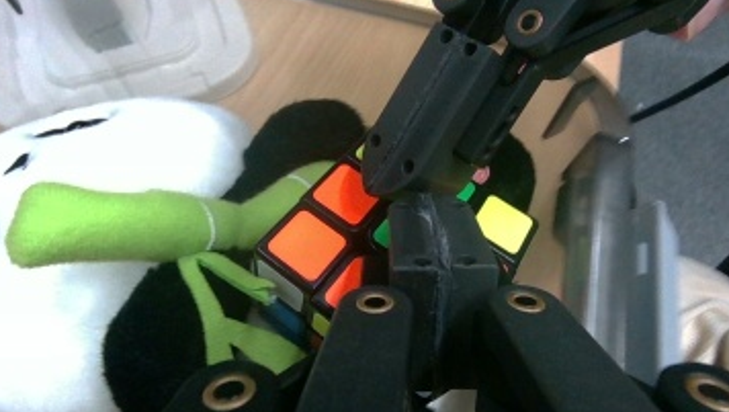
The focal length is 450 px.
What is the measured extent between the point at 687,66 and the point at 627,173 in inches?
55.49

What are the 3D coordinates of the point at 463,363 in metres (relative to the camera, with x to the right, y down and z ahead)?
(0.018, 0.028, 0.078)

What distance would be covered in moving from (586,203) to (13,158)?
0.589 feet

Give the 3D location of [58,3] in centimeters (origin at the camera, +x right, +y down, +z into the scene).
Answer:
(-23.1, -15.3, 34.8)

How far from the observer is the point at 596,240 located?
0.110 m

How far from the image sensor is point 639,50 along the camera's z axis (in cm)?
122.7

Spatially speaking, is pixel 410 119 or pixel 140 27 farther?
pixel 140 27

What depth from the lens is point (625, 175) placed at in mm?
115

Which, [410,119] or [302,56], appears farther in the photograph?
[302,56]

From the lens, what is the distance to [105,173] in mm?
143

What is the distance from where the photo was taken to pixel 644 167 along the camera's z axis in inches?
39.96

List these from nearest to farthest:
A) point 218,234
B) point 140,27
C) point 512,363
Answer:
point 512,363 → point 218,234 → point 140,27

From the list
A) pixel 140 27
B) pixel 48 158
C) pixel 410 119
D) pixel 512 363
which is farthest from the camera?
pixel 140 27

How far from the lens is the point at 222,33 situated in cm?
32.9

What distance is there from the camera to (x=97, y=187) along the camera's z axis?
0.138 meters

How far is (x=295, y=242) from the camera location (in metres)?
0.097

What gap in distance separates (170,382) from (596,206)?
12.3 centimetres

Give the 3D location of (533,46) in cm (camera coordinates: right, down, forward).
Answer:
(3.4, -3.2, 8.7)

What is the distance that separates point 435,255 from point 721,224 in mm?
1156

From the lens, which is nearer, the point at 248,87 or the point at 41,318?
the point at 41,318

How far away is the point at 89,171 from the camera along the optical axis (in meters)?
0.143

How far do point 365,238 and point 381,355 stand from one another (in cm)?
4.3

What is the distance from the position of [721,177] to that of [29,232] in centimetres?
127.6
